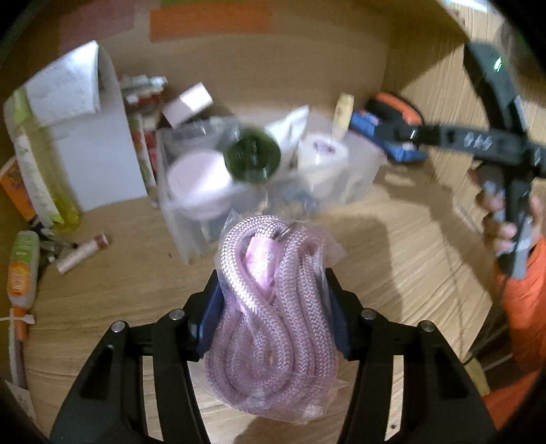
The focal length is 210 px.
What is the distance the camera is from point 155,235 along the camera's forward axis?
205 millimetres

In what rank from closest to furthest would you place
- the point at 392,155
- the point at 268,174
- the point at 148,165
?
1. the point at 268,174
2. the point at 148,165
3. the point at 392,155

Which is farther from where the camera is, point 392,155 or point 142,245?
point 392,155

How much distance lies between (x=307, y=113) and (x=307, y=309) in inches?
8.76

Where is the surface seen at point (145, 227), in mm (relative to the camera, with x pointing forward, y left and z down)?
(212, 149, 8)

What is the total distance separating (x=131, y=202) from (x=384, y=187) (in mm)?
385

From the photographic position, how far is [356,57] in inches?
13.34

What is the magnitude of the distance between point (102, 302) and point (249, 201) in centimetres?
17.6

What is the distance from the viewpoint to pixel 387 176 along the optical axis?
339 mm

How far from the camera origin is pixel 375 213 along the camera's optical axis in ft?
0.86

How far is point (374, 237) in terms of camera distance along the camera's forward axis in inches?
9.06

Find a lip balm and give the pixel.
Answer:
(84, 253)

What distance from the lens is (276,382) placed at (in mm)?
71

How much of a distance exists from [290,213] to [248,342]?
0.500 ft

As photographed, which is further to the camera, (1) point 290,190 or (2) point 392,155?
(2) point 392,155

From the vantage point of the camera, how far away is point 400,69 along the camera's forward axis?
329mm

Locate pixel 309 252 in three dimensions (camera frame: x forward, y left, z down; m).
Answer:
(0.114, -0.020, 0.018)

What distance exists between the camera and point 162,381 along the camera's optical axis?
41mm
